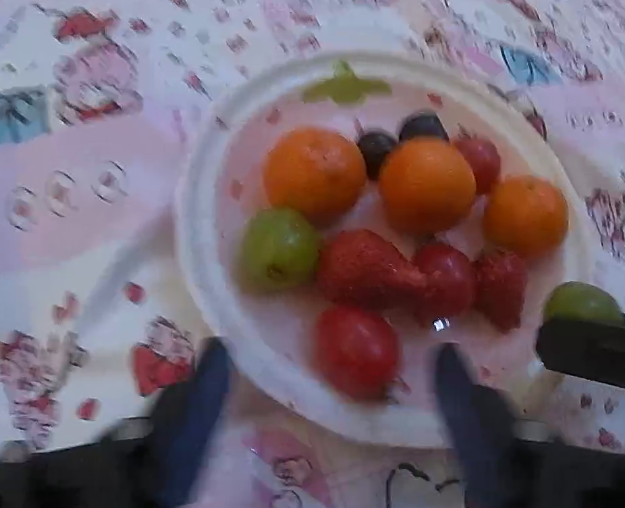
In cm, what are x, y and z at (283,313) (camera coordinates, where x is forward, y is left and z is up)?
(16.4, 1.1, -2.3)

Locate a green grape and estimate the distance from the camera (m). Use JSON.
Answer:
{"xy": [279, 249], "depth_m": 0.153}

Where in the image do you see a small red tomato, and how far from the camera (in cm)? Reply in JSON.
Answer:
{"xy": [356, 349], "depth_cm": 14.4}

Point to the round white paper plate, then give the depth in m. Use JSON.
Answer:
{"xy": [206, 275], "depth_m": 0.148}

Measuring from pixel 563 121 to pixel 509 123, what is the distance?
5.0 centimetres

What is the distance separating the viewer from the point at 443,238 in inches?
7.39

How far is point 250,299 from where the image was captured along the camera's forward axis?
158 mm

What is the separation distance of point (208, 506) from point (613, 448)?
19.1 centimetres

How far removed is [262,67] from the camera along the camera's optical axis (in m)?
0.190

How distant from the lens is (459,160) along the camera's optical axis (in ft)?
0.564

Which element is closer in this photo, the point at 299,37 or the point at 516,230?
the point at 516,230

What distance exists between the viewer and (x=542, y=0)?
28.7 cm

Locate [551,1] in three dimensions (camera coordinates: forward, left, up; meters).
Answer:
(0.292, -0.224, 0.239)

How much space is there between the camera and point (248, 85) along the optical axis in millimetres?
185

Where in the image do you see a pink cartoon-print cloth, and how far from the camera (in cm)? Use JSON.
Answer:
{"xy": [23, 187], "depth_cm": 15.2}

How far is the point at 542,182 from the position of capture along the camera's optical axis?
0.572ft

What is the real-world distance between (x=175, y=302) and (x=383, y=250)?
0.083 m

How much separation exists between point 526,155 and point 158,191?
0.192 m

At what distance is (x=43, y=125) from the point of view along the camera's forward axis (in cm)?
16.0

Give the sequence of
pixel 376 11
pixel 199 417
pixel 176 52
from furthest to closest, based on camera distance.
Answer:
pixel 376 11
pixel 176 52
pixel 199 417

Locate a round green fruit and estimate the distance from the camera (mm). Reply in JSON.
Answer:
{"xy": [583, 305], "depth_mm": 124}

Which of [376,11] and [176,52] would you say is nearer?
[176,52]
